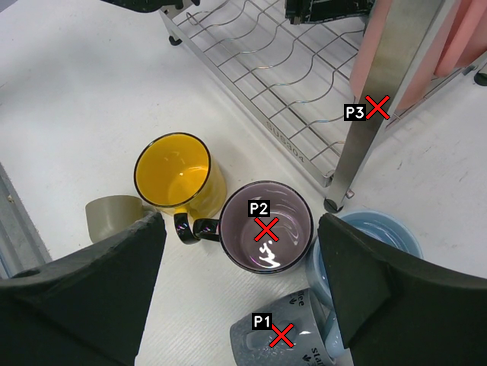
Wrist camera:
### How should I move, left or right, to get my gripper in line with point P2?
Right

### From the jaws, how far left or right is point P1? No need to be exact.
Right: 0.03 metres

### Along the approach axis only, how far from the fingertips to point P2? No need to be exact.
Around 0.10 metres

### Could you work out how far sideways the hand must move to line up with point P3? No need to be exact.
Right: 0.08 metres

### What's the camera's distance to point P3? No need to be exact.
Around 0.17 metres

